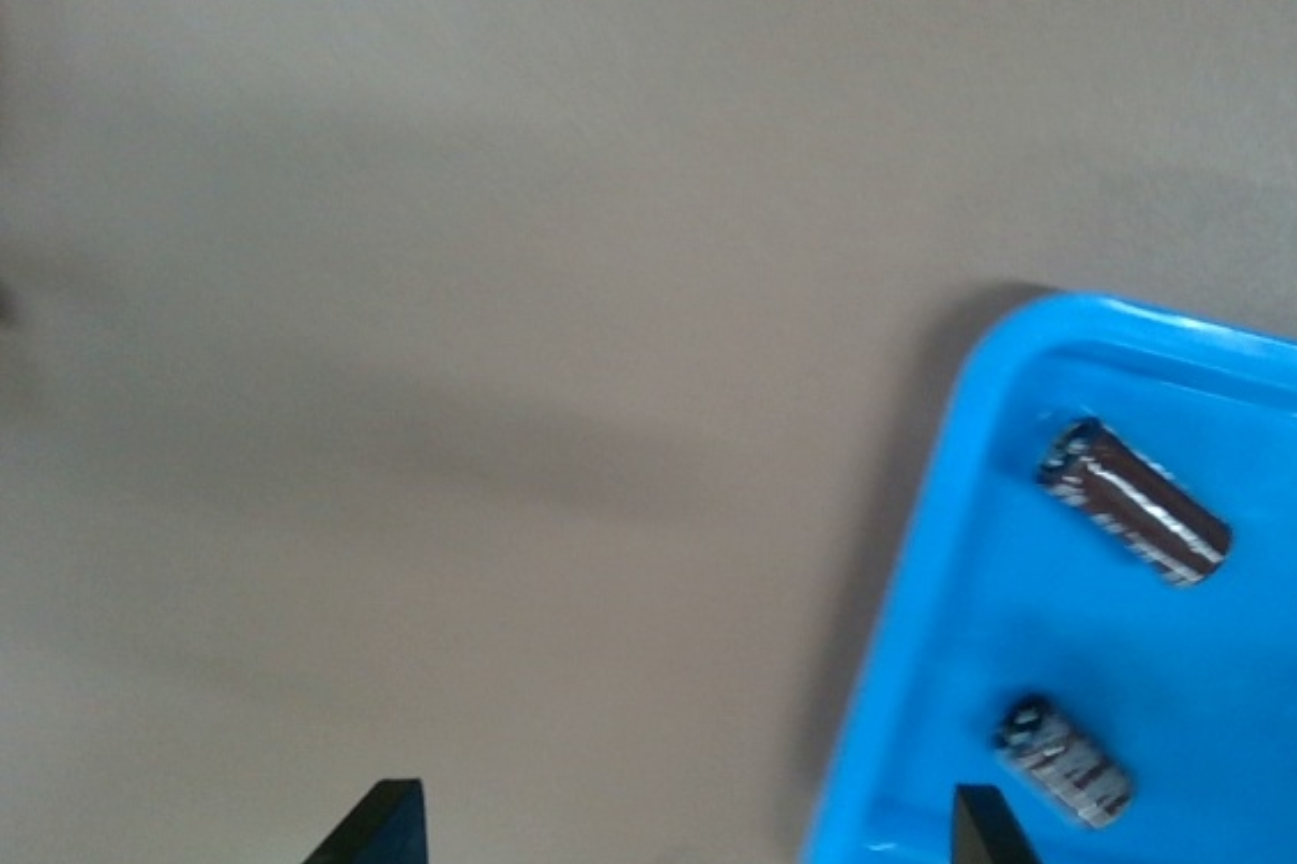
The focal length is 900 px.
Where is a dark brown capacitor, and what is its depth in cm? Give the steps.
Pixel: (1134, 501)
Edge pixels: (1055, 442), (1216, 568)
Span in pixels = √((1216 − 1055)² + (568 − 442)²) = 204 px
Physical span ≈ 6.7 cm
Distance = focal length × physical span ÷ span in pixels = 900 × 6.7 ÷ 204 = 29.6 cm
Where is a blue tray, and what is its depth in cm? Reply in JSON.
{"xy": [1282, 701], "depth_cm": 33.6}
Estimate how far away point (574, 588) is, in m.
0.351
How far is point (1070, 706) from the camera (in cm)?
34.4
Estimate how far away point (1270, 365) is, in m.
0.267
